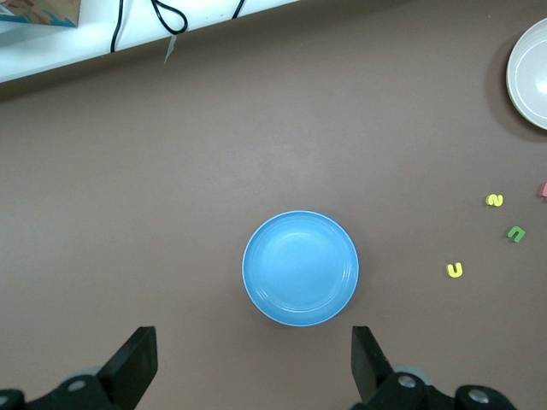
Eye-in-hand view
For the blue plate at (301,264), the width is 196 mm.
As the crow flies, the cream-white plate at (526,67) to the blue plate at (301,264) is 515 mm.
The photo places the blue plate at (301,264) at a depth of 576 mm.
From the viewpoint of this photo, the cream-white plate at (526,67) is 565 mm away.
